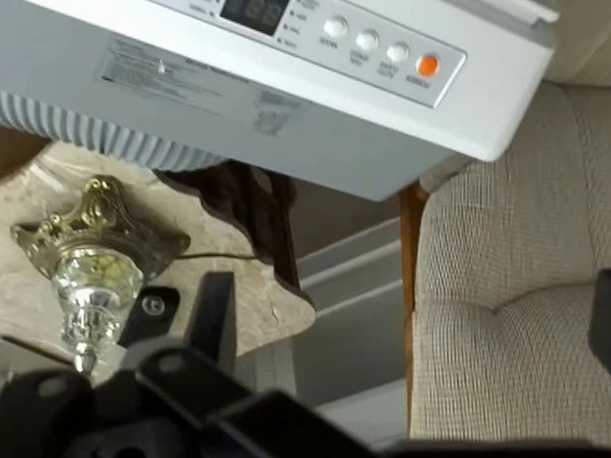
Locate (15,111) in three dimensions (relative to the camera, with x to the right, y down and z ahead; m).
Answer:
(-0.302, -0.123, 0.687)

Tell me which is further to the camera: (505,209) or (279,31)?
(505,209)

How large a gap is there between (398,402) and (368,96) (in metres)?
1.197

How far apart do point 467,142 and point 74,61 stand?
305 mm

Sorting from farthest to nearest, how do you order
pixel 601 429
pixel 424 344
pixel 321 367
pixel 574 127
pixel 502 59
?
pixel 321 367, pixel 574 127, pixel 424 344, pixel 601 429, pixel 502 59

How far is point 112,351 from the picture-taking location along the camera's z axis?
112.7cm

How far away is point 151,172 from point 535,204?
50.7 centimetres

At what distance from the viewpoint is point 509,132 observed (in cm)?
52.9

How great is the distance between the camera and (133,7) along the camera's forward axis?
1.358 feet

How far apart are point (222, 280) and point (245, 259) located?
34.43 inches

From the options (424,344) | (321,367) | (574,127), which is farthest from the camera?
(321,367)

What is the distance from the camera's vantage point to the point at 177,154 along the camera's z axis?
746mm

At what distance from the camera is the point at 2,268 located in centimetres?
96.3

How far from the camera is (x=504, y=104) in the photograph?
20.15 inches

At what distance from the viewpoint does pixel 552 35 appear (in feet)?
1.637

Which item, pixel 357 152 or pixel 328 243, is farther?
pixel 328 243

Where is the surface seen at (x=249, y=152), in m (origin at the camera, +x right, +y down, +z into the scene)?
(-0.049, -0.066, 0.572)

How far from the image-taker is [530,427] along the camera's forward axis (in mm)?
714

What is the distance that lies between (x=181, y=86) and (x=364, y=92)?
0.457 feet

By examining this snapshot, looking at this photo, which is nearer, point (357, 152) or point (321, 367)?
point (357, 152)

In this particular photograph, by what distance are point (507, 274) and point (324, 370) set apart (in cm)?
98.6

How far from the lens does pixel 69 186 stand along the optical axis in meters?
0.868

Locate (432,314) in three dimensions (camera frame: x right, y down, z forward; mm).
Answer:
(156, 106, 836)
